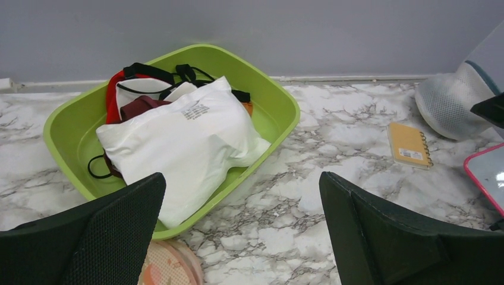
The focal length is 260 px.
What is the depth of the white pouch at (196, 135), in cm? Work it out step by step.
True size ≈ 21.6 cm
Edges: (127, 183), (242, 105)
Size in pixels = √((242 − 127)² + (183 − 105)²) = 139 px
Depth = focal length × true size / size in pixels = 260 × 21.6 / 139 = 40.4 cm
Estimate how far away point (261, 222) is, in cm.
41.4
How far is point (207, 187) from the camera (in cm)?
39.2
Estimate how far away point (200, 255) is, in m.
0.370
